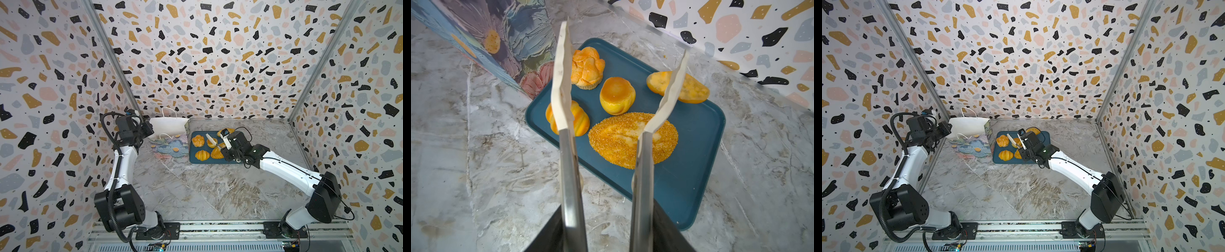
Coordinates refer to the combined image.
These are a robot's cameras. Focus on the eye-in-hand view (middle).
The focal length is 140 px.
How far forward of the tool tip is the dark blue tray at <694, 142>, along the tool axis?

Approx. 7.7 in.

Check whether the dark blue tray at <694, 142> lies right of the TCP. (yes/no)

Yes.

